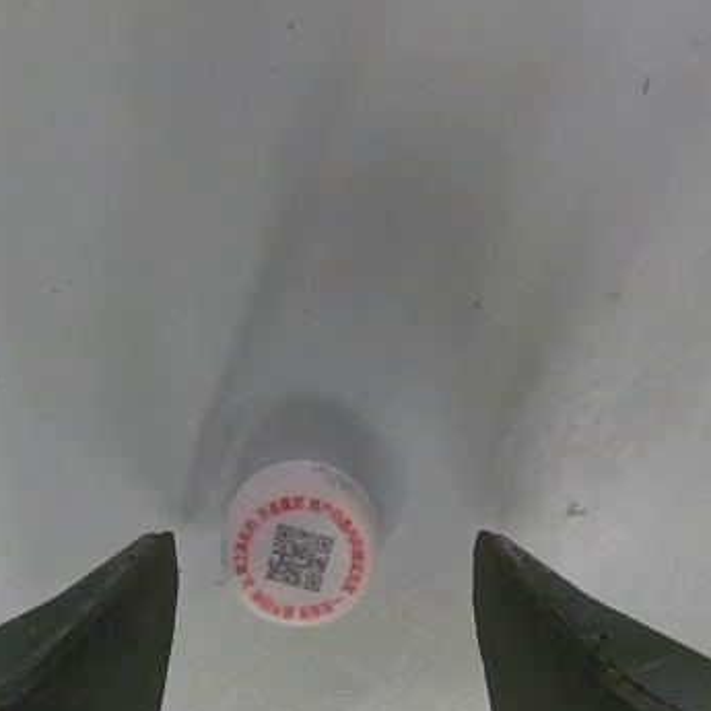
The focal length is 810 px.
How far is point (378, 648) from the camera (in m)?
0.16
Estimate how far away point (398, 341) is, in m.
0.15
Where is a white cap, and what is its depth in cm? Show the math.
Position in the image: (299, 530)
Opposite edges: (299, 460), (299, 625)
Apparent span = 625 − 460 = 165 px
Real span ≈ 3.1 cm
Depth = focal length × real span ÷ apparent span = 810 × 3.1 ÷ 165 = 15.2 cm
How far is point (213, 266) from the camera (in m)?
0.14
